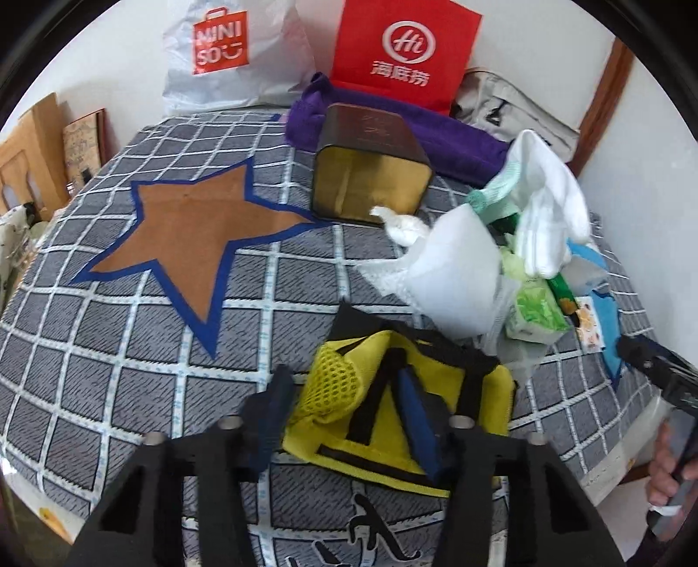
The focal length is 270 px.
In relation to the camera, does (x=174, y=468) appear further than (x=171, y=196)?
No

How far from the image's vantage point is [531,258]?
0.153 metres

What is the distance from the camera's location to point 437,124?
1.232ft

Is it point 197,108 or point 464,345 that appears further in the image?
point 197,108

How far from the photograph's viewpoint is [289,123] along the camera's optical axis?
0.225 m

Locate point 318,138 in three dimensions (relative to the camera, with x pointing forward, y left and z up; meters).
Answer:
(0.234, 0.027, 0.167)

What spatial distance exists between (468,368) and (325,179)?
145 mm

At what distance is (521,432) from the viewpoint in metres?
0.127

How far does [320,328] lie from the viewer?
141 mm

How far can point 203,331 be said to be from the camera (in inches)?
4.98

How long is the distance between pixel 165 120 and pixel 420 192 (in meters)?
0.382

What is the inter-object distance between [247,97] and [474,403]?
44.4cm

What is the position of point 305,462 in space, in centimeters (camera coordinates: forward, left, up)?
(10.4, 1.8, -7.1)

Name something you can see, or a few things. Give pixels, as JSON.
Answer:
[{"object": "checked tablecloth", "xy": [109, 332]}, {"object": "yellow mesh pouch", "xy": [388, 424]}]

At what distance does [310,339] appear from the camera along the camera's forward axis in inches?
5.38

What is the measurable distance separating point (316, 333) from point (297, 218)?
92 mm

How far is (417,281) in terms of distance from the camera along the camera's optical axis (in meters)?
0.139

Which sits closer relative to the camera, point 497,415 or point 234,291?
point 497,415
